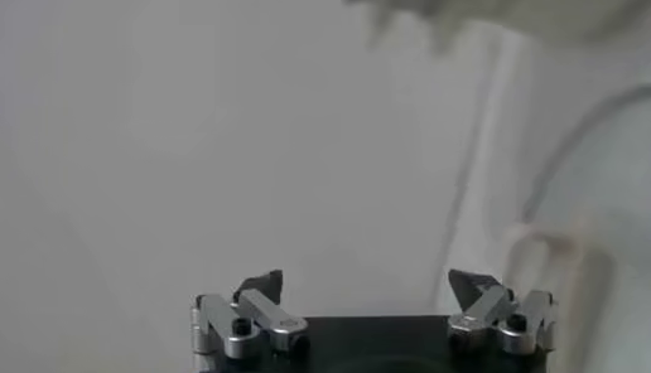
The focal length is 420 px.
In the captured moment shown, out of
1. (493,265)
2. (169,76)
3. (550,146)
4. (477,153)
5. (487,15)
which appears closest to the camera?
(487,15)

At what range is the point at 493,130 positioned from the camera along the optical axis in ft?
2.005

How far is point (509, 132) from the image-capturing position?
0.537 m

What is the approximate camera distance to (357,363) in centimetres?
14.5

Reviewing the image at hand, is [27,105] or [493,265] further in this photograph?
[27,105]

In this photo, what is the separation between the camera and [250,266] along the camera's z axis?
30.61 inches

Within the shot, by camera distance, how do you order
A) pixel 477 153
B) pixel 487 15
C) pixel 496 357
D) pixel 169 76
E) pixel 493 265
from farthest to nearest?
pixel 169 76 > pixel 477 153 > pixel 493 265 > pixel 487 15 > pixel 496 357

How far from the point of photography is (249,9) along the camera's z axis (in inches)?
27.38

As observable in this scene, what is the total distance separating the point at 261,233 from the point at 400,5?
519 mm

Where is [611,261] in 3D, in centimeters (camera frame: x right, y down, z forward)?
(19.2, 5.0, 27.1)

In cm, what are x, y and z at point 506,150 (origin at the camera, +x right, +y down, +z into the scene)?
(23.6, -4.7, 53.3)

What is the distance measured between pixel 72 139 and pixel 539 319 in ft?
2.729

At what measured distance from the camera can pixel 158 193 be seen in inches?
30.38

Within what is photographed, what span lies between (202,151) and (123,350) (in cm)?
43.2

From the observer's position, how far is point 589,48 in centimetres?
36.0

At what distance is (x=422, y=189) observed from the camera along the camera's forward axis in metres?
0.719

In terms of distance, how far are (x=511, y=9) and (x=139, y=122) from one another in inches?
25.50

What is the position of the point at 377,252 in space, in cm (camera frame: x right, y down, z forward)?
(9.4, 11.9, 74.7)

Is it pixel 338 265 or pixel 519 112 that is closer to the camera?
pixel 519 112

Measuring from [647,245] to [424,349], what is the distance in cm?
18.1

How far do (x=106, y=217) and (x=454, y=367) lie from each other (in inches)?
31.22

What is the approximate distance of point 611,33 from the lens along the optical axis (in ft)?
1.042
